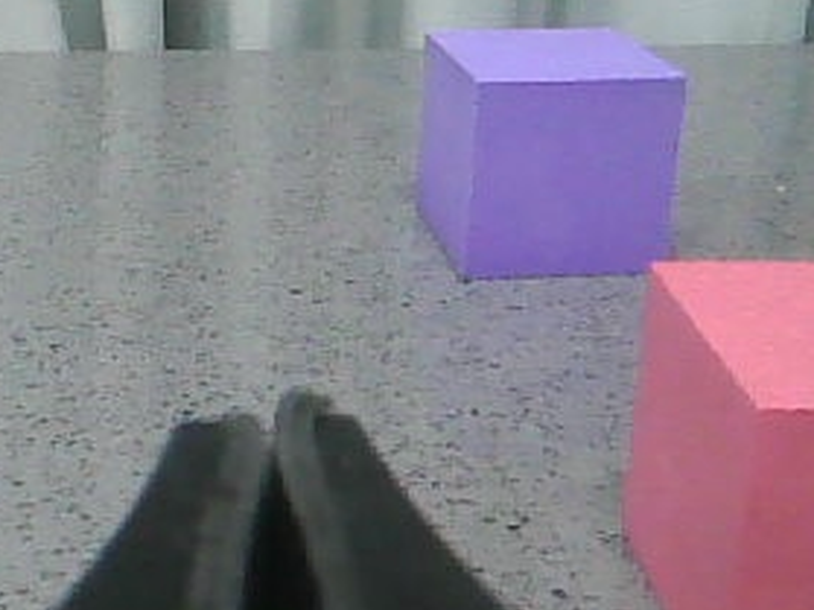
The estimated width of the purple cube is 7.9 cm.
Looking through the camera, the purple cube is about 39.8 cm away.
